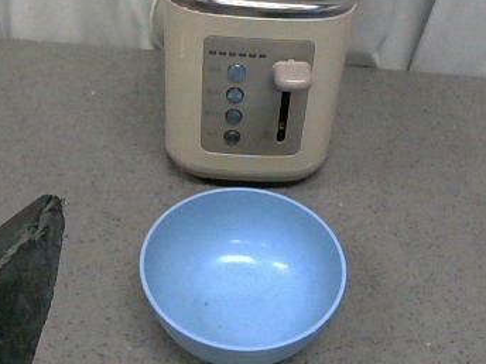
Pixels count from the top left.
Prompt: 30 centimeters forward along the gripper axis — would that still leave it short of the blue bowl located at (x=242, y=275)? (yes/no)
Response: no

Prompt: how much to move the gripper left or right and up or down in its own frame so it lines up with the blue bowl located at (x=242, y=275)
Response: left by 0.7 centimeters / down by 25.3 centimeters

